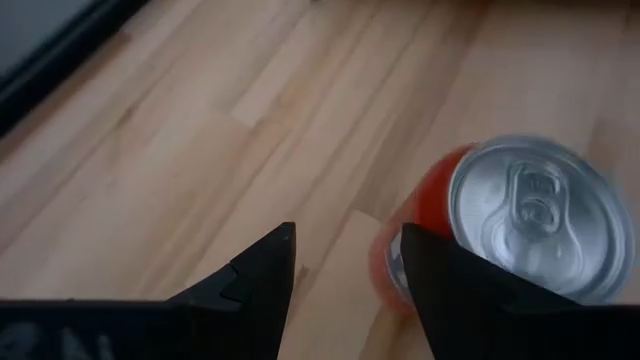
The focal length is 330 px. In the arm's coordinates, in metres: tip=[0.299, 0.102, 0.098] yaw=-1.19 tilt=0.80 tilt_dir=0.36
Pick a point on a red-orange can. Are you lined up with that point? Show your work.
Red-orange can: pixel (423, 210)
Spot straight below the gripper: (334, 286)
Gap right in the image ≈ 0.022 m
Gap up in the image ≈ 0.006 m
Image right, in the arm's axes = (cos(yaw), sin(yaw)) = (cos(-1.19), sin(-1.19)) = (0.372, -0.928)
Image up, in the arm's axes = (-sin(yaw), cos(yaw)) = (0.928, 0.372)
Move = gap right * image right + gap up * image up = 0.022 * (0.372, -0.928) + 0.006 * (0.928, 0.372) = (0.014, -0.018) m
Goal = tip + move = (0.299, 0.102) + (0.014, -0.018) = (0.313, 0.084) m
Length of the move = sqrt(0.014^2 + (-0.018)^2) = 0.023 m
Lined up (within 0.02 m)? 0.023 >= 0.02, so no
